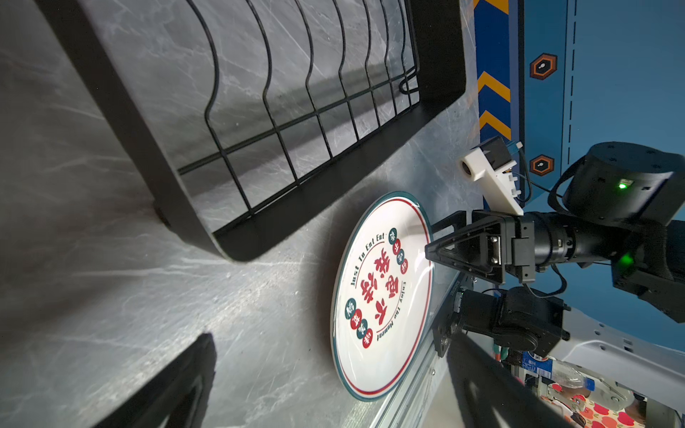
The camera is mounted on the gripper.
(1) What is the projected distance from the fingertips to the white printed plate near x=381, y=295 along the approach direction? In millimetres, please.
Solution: 140
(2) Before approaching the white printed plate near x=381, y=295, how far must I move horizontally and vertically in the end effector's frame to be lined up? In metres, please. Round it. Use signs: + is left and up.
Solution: [-0.05, -0.12]
